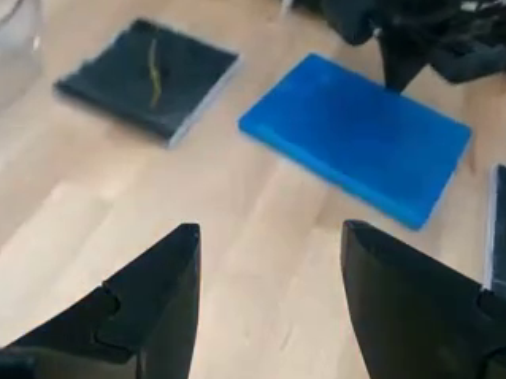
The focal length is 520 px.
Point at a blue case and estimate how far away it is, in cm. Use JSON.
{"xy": [359, 137], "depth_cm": 46.6}
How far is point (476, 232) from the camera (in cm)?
41.2
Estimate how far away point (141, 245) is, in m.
0.370
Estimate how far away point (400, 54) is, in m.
0.462
